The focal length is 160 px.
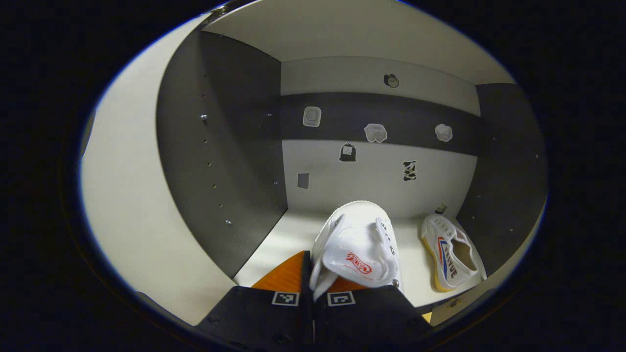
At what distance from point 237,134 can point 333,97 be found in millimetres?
191

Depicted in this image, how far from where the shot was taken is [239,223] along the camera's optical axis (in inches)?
8.20

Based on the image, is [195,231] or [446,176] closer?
[195,231]

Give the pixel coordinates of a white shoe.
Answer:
(359, 254)

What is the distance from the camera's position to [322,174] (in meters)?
0.338

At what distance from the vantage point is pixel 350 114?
268mm

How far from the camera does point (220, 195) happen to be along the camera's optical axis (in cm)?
16.7

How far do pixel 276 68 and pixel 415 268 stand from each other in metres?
0.520

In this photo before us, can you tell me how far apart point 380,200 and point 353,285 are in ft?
0.938

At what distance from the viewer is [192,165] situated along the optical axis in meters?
0.121

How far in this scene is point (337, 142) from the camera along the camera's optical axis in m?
0.299

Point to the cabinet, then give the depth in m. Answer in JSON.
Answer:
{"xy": [220, 161], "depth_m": 0.163}

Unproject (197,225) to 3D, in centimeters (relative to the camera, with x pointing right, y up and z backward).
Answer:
(-12.5, -5.9, -12.8)

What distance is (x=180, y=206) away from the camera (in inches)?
4.20

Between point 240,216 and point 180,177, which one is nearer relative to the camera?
point 180,177

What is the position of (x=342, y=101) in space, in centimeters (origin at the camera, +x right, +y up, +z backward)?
(5.5, 16.1, -26.1)

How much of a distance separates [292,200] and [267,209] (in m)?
0.097

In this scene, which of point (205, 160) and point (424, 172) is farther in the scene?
point (424, 172)

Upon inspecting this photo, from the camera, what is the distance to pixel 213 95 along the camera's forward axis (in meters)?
0.125
